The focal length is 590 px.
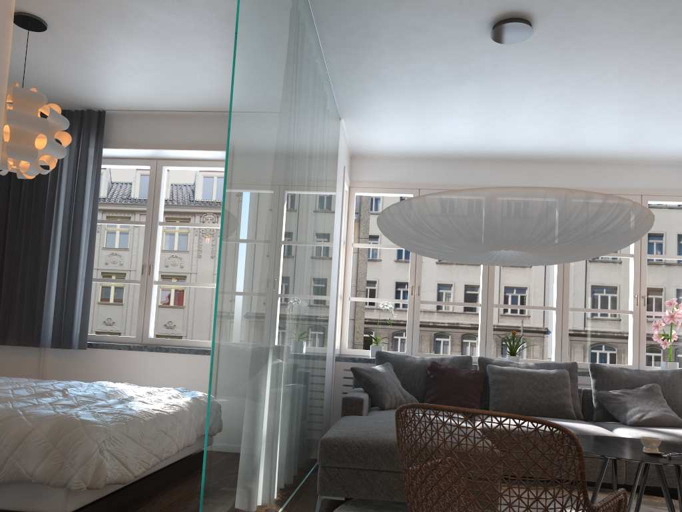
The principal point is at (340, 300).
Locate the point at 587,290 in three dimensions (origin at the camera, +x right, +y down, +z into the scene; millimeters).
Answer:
(21891, -887, 52249)

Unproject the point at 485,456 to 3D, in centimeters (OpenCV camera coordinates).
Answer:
(46, 49, 187)

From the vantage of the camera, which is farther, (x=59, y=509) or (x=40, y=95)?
(x=40, y=95)

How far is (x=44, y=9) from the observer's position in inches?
138

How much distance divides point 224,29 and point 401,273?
5960 cm

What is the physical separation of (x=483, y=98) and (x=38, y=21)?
3.01 m

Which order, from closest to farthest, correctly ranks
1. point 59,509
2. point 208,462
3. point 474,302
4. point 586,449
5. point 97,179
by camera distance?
1. point 208,462
2. point 59,509
3. point 586,449
4. point 97,179
5. point 474,302

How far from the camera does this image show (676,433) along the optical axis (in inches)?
161

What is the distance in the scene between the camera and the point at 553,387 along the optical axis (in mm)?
4671

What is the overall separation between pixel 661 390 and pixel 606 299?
51017mm

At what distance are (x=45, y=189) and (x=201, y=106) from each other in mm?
1521

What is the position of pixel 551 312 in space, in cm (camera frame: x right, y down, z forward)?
(1985, 113, 5565)

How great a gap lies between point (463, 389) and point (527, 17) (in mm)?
2689

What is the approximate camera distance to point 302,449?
379cm

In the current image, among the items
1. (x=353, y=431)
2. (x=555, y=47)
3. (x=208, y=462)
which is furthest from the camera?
(x=555, y=47)

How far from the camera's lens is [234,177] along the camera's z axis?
6.73 feet

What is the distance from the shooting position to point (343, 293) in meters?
5.75

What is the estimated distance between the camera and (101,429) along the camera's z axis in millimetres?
2499

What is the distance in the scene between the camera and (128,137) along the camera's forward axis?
5.09 metres

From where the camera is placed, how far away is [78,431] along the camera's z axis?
2413 millimetres

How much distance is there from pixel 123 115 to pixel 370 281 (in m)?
59.1

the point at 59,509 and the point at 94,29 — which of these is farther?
the point at 94,29

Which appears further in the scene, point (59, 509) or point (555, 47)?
point (555, 47)
